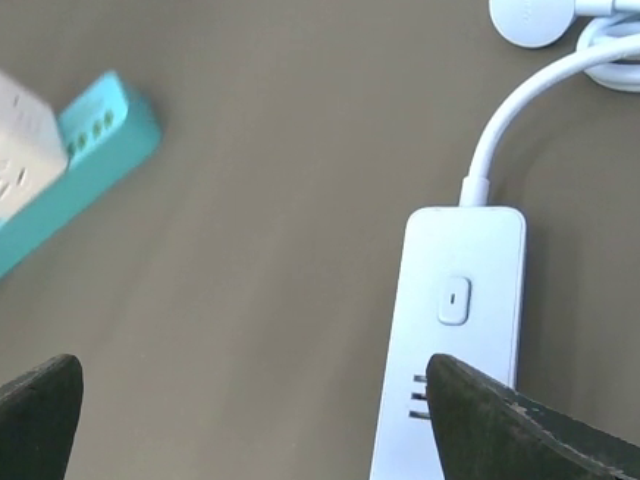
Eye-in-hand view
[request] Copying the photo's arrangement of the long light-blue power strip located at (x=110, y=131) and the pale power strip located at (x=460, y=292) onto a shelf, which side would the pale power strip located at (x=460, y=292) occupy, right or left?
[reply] right
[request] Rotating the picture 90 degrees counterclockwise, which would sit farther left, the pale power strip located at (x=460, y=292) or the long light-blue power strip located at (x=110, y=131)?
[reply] the long light-blue power strip
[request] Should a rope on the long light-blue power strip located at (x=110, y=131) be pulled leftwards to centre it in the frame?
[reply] no
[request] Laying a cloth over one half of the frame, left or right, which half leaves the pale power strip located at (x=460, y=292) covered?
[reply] right
